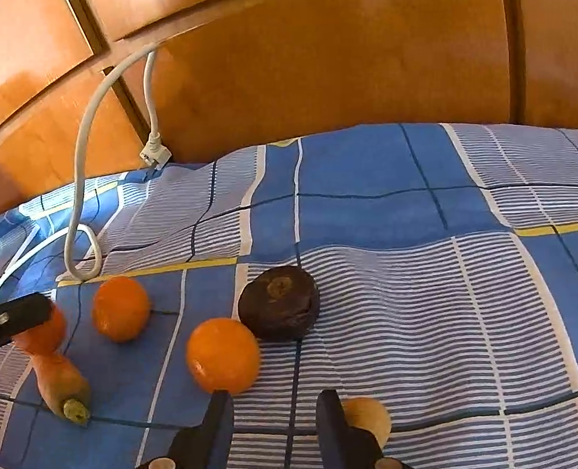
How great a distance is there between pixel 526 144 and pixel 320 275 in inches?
8.90

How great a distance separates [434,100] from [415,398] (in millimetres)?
281

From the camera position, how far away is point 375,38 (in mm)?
275

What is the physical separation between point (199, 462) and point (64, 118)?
0.398 m

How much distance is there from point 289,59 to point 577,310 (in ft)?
0.954

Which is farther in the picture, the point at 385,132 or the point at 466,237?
the point at 385,132

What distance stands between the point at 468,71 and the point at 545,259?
209mm

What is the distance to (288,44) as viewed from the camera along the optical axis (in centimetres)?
28.6

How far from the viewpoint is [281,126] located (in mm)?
337

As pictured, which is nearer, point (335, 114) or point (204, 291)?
point (204, 291)

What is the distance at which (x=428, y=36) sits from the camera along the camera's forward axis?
10.52 inches

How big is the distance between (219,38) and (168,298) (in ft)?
0.770

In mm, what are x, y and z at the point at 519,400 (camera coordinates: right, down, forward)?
(99, 64, 112)

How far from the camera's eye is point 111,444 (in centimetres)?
14.2

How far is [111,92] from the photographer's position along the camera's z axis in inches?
12.41

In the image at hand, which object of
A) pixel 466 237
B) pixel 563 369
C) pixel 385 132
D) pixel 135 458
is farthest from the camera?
pixel 385 132

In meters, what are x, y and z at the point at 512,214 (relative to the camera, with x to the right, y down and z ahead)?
(0.143, -0.020, 0.194)

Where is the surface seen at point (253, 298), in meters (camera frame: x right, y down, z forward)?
(-0.017, 0.032, 0.171)

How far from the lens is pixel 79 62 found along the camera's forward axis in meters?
0.287

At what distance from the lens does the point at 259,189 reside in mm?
269

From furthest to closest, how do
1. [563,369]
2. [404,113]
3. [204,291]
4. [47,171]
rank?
[47,171], [404,113], [204,291], [563,369]

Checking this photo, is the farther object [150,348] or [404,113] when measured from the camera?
[404,113]

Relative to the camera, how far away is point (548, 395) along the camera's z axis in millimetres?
108
